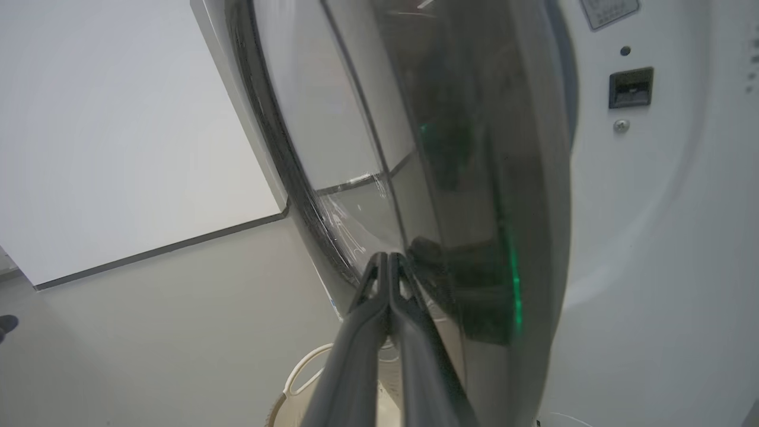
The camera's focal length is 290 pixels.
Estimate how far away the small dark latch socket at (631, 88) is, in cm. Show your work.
True span ≈ 1.9 cm
Opposite edges: (631, 70), (631, 107)
Apparent span = 107 - 70 = 37 px
Depth = focal length * true span / apparent span = 290 * 1.9 / 37 = 14.9 cm
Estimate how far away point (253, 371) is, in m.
0.643
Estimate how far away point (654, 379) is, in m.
0.205
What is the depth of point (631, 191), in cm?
17.6
